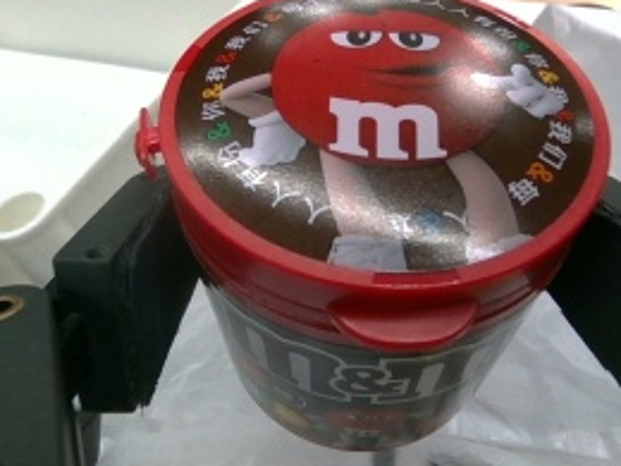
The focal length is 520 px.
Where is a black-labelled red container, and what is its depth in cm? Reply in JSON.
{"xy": [378, 137], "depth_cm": 7.3}
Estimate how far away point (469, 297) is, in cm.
6.2
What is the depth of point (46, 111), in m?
0.328
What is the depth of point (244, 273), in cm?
6.5
